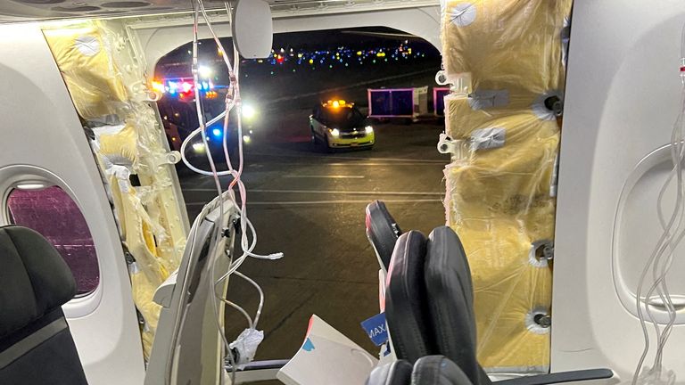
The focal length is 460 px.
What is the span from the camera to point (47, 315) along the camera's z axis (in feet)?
5.07

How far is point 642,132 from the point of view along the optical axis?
1.94m

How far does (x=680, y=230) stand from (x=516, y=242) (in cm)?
69

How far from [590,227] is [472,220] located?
527 mm

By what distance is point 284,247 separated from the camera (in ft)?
16.0

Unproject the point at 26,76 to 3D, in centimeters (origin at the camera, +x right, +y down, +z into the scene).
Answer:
(-153, -56, 221)

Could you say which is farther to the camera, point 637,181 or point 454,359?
point 637,181

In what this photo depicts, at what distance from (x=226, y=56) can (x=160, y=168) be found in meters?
1.08

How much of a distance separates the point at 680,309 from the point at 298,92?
60.5 ft

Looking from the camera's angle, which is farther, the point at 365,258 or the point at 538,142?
the point at 365,258

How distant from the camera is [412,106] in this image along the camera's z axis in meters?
11.6

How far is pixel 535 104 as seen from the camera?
1981 mm

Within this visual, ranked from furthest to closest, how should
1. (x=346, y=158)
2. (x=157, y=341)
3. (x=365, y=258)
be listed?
1. (x=346, y=158)
2. (x=365, y=258)
3. (x=157, y=341)

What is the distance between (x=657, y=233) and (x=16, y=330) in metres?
2.53

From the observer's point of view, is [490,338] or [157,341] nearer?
[157,341]

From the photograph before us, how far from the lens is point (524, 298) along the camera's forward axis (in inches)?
87.7

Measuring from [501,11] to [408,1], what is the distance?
407 millimetres

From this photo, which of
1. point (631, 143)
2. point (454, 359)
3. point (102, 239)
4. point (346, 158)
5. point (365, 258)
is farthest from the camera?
point (346, 158)

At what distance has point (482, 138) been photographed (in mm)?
2037

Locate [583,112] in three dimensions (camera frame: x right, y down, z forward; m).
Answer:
(1.02, -0.34, 1.94)

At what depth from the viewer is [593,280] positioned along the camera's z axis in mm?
2158

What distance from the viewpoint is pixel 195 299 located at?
138 centimetres

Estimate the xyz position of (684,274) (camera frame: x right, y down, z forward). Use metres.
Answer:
(1.59, 0.38, 2.12)
